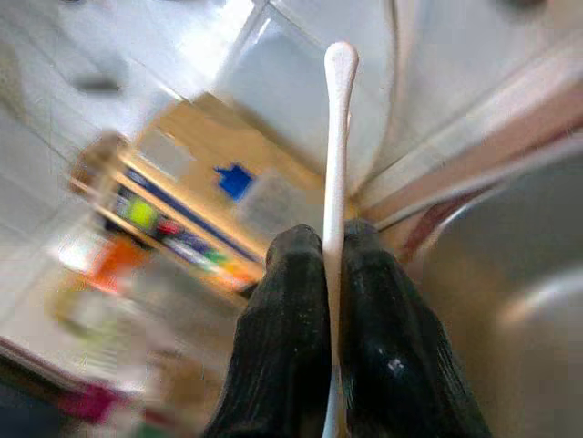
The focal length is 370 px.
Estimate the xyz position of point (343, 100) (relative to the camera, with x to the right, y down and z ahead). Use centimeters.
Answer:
(1.4, -2.9, 9.5)

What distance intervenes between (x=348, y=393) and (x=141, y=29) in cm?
53.2

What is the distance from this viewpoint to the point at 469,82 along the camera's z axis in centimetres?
36.8

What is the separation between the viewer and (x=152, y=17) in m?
0.458

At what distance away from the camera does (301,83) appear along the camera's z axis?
438 mm

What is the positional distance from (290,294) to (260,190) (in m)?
0.274

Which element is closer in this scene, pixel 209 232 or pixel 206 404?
pixel 209 232

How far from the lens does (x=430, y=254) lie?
379 millimetres

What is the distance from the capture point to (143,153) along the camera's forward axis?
1.164 feet

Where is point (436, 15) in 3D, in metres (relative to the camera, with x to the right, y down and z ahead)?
(0.138, -0.186, 0.340)

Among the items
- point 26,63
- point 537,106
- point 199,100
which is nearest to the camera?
point 537,106

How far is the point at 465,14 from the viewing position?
33.2 cm

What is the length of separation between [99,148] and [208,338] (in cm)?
29.9

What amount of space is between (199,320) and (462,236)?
304mm

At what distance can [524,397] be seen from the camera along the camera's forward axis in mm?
341

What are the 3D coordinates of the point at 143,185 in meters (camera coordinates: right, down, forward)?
(-0.148, -0.029, 0.371)

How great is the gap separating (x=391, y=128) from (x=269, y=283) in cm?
40.0

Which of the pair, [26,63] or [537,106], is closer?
[537,106]

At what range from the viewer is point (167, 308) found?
416 mm

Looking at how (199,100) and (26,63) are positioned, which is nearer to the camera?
(199,100)

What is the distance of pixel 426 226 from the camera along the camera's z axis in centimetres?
39.2

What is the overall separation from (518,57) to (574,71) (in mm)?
49

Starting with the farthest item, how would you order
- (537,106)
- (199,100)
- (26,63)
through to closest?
(26,63)
(199,100)
(537,106)
